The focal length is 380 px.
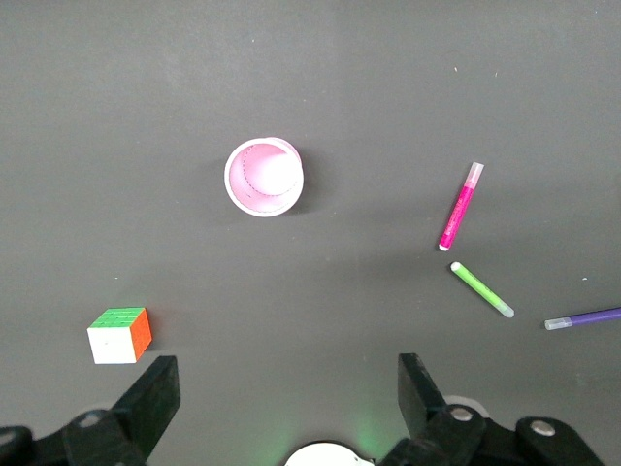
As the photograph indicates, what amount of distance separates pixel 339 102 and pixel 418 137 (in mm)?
118

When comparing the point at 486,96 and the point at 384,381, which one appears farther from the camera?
the point at 384,381

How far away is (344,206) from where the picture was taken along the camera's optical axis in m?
0.54

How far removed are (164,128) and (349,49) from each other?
10.45 inches

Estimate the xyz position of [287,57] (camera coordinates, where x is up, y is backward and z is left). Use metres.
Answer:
(0.229, -0.479, 0.033)

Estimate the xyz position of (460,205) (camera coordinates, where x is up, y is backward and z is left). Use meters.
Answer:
(0.045, -0.534, -0.209)

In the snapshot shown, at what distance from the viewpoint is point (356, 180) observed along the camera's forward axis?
20.79 inches

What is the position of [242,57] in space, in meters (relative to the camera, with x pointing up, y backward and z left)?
(0.229, -0.478, 0.091)

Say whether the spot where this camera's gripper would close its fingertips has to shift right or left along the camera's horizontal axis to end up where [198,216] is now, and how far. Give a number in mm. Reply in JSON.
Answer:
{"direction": "left", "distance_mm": 156}

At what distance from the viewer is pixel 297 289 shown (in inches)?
22.76

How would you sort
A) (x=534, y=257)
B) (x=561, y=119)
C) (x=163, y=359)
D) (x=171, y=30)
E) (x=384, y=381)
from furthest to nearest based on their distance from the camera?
(x=384, y=381)
(x=534, y=257)
(x=561, y=119)
(x=171, y=30)
(x=163, y=359)

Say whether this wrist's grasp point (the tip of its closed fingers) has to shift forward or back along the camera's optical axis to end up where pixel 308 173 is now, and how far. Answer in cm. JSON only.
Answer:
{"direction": "forward", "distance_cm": 36.0}

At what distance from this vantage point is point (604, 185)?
1.756ft

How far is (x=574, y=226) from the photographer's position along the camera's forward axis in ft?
1.81

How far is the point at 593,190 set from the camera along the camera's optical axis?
21.15 inches

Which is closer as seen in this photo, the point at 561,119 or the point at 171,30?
the point at 171,30

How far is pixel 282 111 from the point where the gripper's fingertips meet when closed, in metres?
0.41

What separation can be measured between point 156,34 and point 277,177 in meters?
0.23

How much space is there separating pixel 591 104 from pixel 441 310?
352 millimetres

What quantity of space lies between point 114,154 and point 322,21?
0.33 meters

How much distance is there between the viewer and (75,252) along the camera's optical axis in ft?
1.82

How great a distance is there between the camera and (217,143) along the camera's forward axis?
20.09 inches

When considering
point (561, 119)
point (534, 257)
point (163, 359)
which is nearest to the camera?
point (163, 359)

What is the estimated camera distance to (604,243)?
22.11 inches

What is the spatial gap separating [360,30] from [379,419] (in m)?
0.61

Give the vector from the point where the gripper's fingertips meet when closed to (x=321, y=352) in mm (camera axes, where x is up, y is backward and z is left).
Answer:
(-126, -449, -24)

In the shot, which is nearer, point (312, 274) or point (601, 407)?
point (312, 274)
